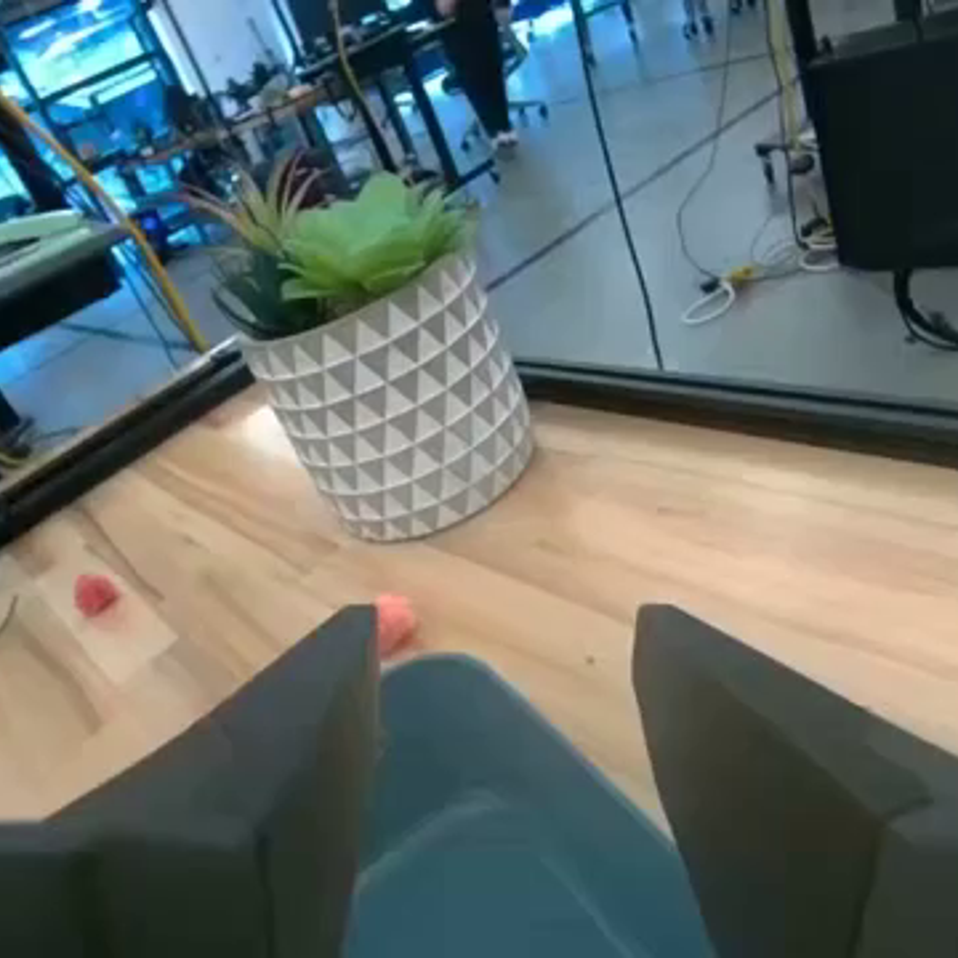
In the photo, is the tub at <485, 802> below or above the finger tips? Below.
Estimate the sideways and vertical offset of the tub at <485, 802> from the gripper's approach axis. Right 0.5 cm, down 14.6 cm.
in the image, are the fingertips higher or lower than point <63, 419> Lower.
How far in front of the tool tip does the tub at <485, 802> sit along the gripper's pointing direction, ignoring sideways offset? Roughly 13.9 cm.
